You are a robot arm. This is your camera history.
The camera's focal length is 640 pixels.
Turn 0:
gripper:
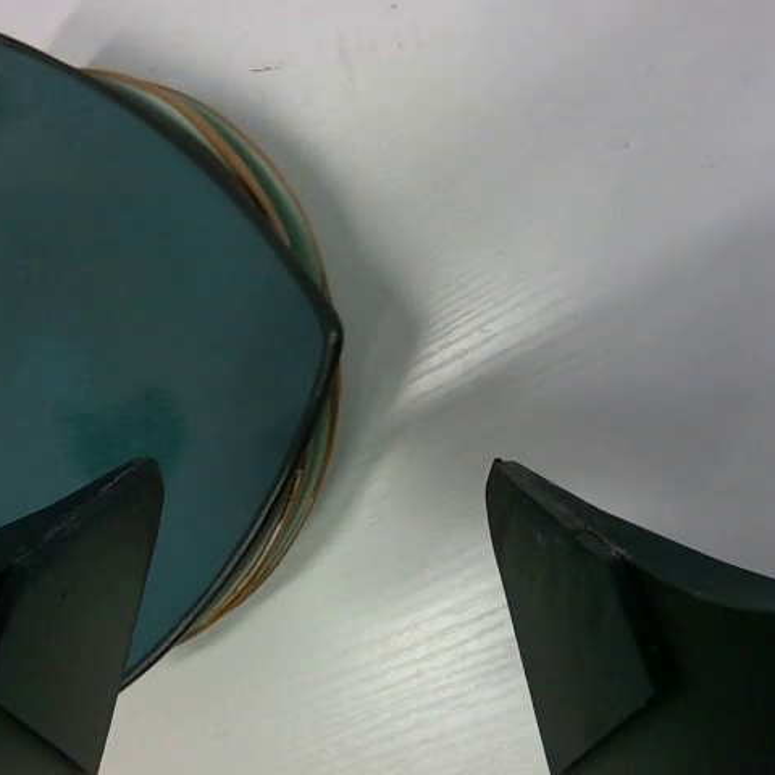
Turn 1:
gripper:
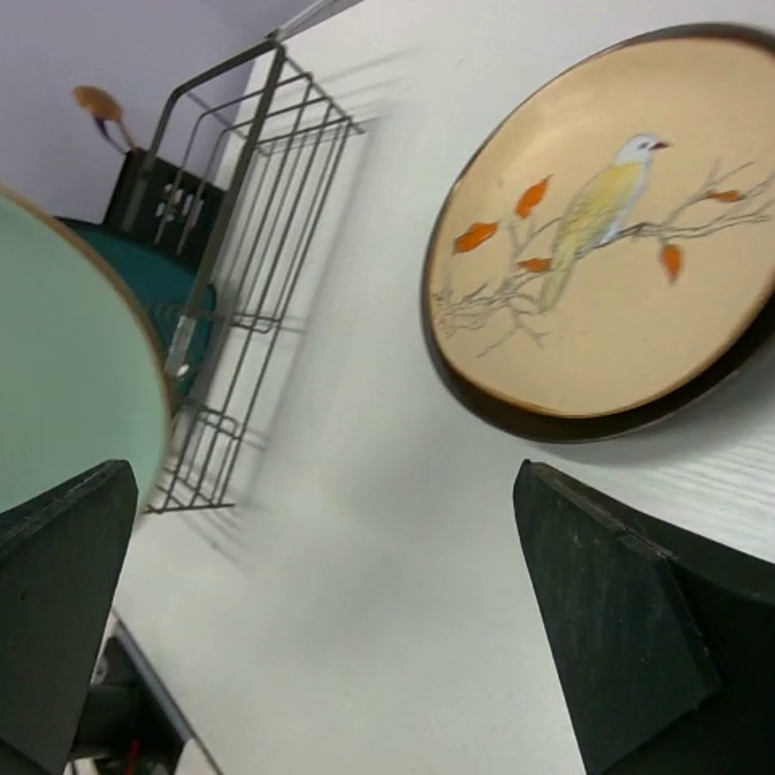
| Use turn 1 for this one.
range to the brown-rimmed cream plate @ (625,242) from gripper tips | 246 millimetres. |
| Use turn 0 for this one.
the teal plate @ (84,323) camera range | 202 millimetres. |
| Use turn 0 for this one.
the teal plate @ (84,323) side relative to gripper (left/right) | Left. |
